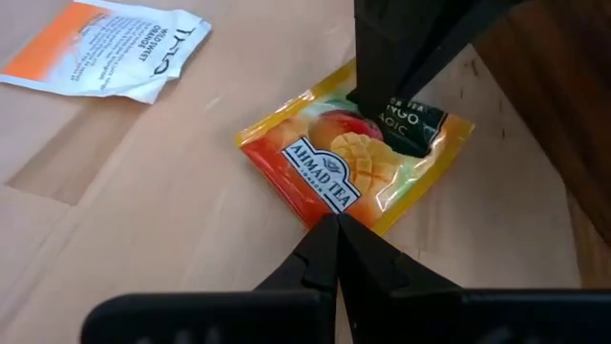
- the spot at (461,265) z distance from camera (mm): 109
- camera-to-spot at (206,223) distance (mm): 114
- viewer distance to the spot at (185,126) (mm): 135
